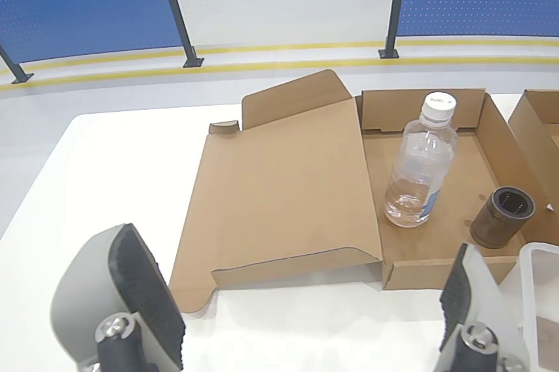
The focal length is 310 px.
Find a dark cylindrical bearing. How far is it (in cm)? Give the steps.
Pixel: (504, 217)
Edge pixels: (485, 203), (516, 232)
Size in the image = √((516 − 485)² + (232 − 203)²) = 42 px
True size ≈ 5.1 cm
Distance from the camera = focal length × true size / size in the image = 310 × 5.1 / 42 = 37.6 cm
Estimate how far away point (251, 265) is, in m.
0.34
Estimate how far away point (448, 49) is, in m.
2.24
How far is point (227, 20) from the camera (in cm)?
216.8
